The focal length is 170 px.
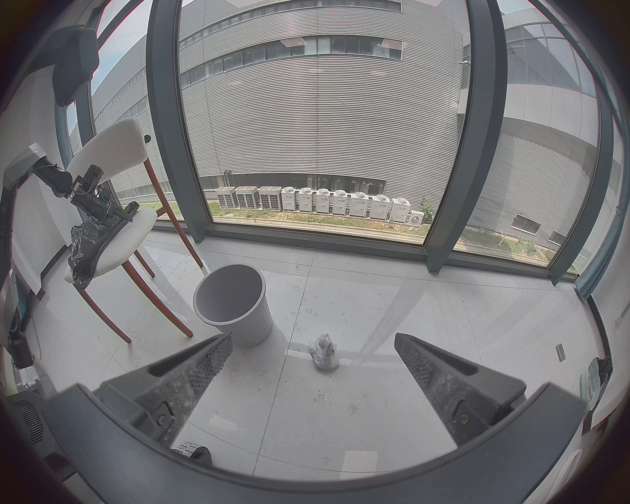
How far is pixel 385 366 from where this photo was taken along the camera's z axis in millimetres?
490

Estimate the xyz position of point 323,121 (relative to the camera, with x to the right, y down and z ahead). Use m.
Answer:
(0.039, -0.539, 0.592)

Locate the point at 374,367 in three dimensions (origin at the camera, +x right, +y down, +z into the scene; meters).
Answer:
(0.206, 0.385, 0.488)

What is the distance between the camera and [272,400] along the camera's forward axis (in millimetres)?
415

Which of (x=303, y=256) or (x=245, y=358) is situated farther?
(x=303, y=256)

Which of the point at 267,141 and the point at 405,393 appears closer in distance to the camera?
the point at 405,393

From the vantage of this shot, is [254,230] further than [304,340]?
Yes

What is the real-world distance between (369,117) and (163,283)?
1277 mm

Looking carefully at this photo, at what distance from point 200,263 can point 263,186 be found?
0.545 m

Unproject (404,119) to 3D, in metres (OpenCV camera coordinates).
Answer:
(0.358, -0.526, 0.516)

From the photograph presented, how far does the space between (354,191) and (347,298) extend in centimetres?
48.9

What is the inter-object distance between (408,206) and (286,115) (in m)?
0.698

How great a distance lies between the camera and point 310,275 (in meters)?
0.809

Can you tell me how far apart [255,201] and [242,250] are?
0.948ft

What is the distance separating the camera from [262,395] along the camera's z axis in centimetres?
42.5

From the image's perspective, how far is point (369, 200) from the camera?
0.781 m

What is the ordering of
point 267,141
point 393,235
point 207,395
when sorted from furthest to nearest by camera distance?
1. point 393,235
2. point 267,141
3. point 207,395

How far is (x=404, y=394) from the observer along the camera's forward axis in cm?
40.9

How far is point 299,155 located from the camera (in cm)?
70.7

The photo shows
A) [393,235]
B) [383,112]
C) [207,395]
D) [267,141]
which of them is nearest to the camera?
[207,395]

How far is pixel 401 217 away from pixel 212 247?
3.613 feet

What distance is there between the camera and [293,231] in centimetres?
98.9

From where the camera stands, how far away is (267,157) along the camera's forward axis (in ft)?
2.407
